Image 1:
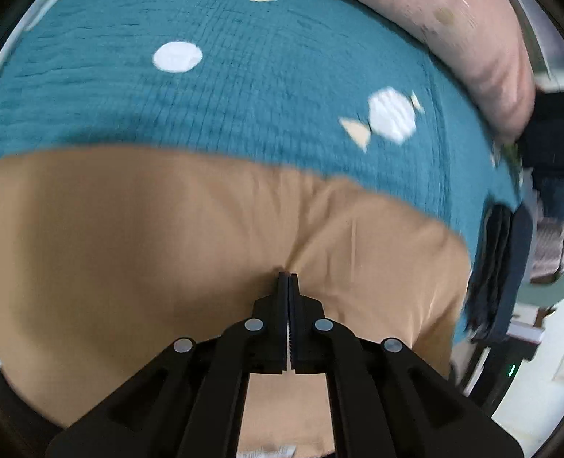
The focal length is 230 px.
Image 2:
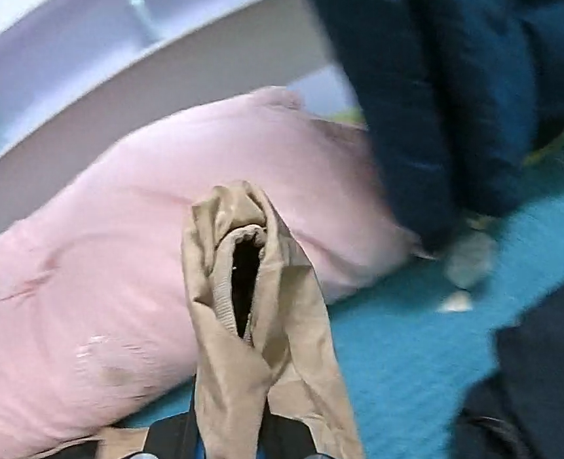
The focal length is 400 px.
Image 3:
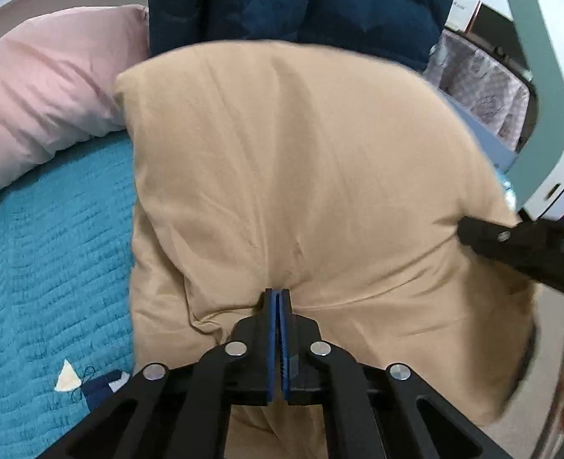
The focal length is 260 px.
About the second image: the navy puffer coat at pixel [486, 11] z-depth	0.254 metres.
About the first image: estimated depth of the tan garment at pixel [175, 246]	0.108 metres.
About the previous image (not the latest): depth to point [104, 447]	0.412 metres.
